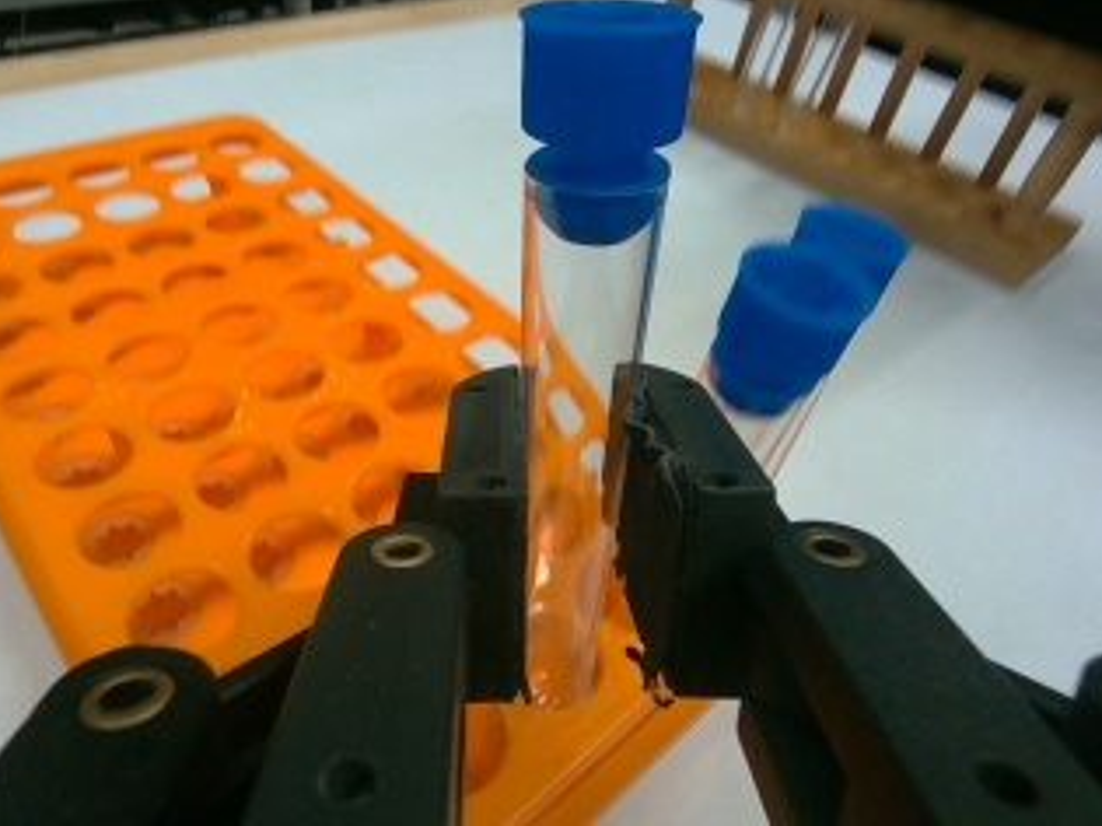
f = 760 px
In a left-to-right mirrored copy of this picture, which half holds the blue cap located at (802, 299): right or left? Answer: Left.
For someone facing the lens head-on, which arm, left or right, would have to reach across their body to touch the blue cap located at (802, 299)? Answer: Right.
